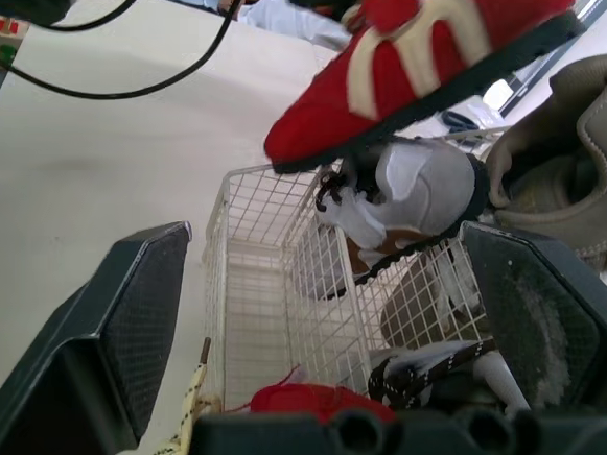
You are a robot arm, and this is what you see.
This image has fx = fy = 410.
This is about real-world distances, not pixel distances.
The straight-line distance between pixel 553,224 and pixel 370,414 is 17.9 centimeters.
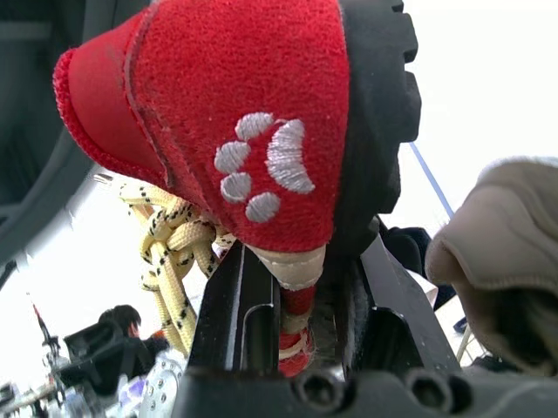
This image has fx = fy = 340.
The straight-line distance between pixel 512,334 and pixel 345,295 is 17.6 centimeters.
